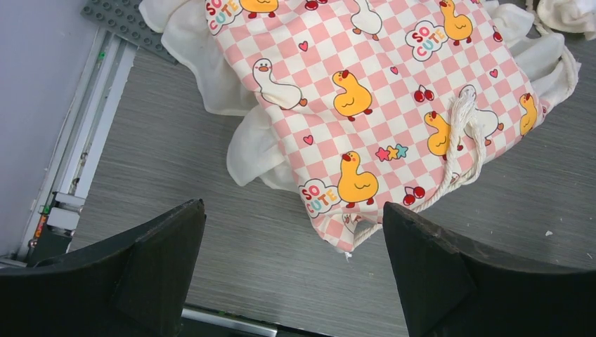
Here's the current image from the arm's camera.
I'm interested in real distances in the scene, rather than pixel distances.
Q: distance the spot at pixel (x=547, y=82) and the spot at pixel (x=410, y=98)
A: Best guess: 10.0 inches.
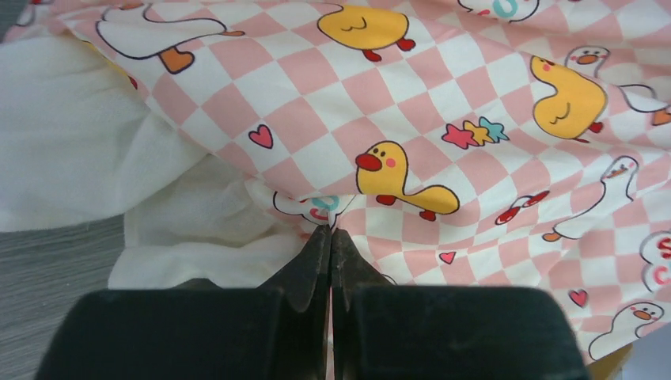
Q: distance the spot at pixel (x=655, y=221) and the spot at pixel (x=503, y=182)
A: Best guess: 4.6 inches.
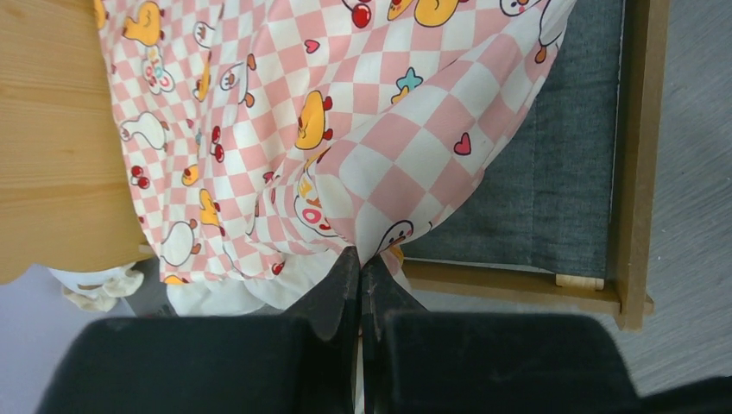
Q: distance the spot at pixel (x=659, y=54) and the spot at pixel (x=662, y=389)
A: Best guess: 11.3 inches.
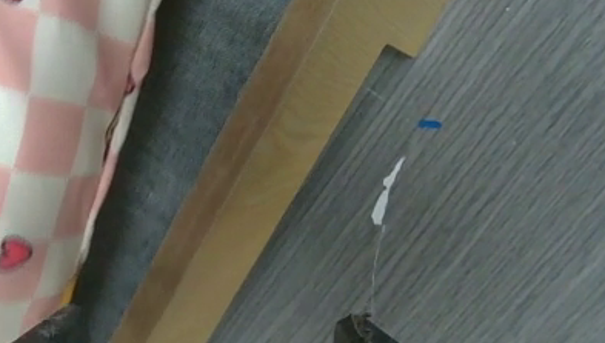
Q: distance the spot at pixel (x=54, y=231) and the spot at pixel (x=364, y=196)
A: Best guess: 5.3 inches.
